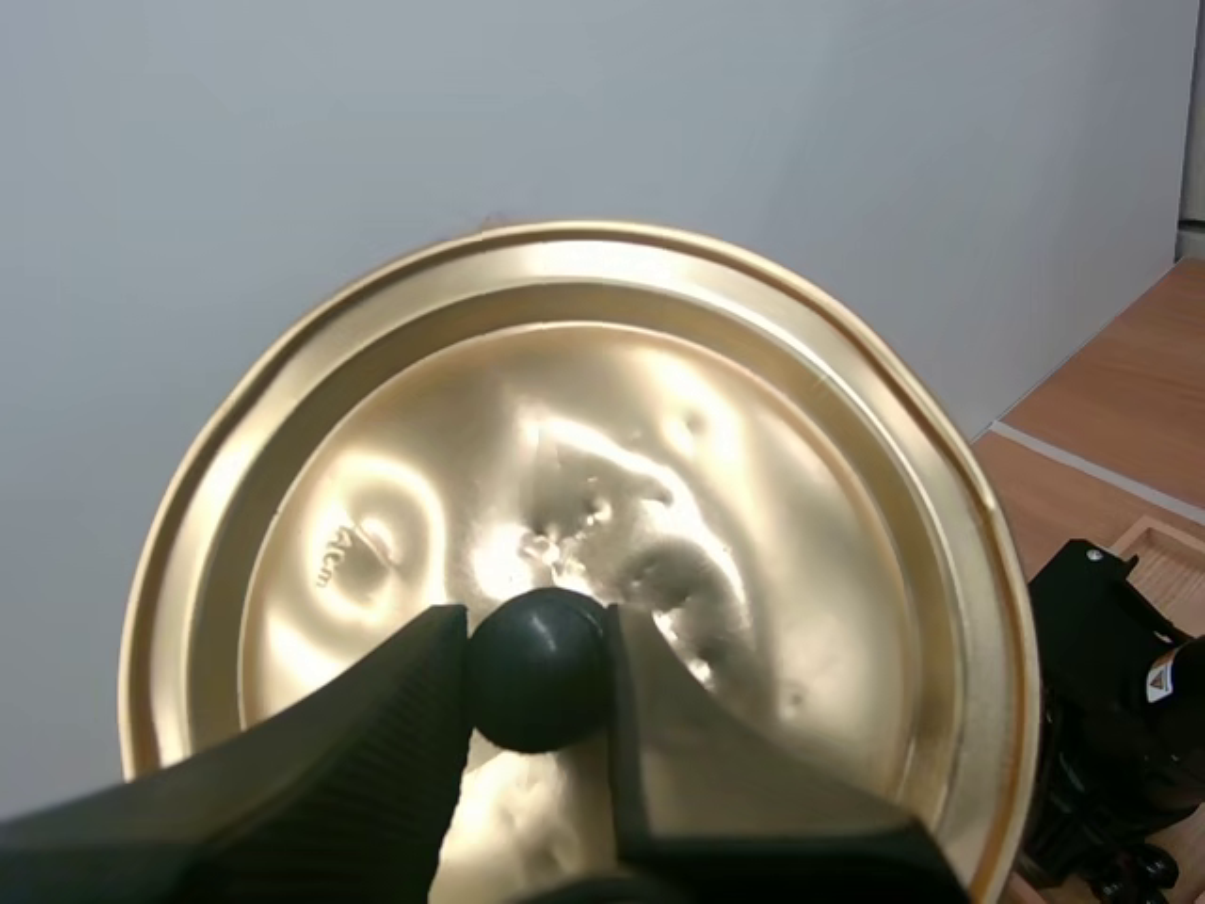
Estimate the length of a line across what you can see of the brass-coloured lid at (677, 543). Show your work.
Physical size ≈ 15.7 cm
Edges: (180, 469), (1026, 595)
Size in the image = √((1026 − 180)² + (595 − 469)²) = 855 px
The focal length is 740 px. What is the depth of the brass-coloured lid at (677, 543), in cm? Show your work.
Distance from the camera = focal length × physical size / size in the image = 740 × 15.7 / 855 = 13.6 cm
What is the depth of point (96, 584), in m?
0.318
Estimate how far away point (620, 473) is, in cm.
14.3
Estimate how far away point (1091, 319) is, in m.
0.658
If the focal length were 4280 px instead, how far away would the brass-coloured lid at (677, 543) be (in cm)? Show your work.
Distance from the camera = focal length × physical size / size in the image = 4280 × 15.7 / 855 = 78.6 cm
